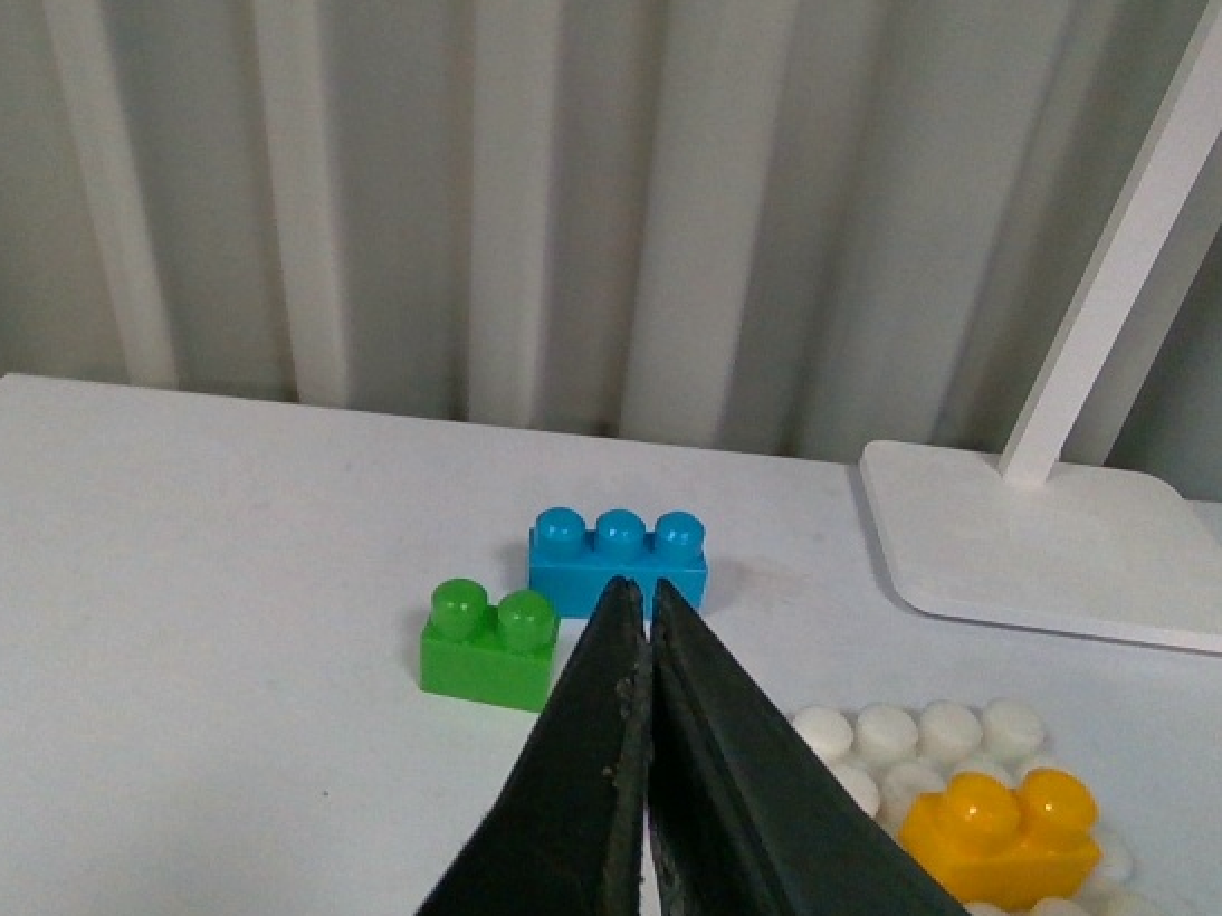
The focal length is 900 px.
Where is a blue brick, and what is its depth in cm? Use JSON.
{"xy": [573, 557], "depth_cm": 47.1}
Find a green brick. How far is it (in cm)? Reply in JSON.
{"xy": [483, 662], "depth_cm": 42.3}
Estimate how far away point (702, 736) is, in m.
0.073
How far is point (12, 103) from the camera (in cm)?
64.0
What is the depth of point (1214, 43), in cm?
43.6
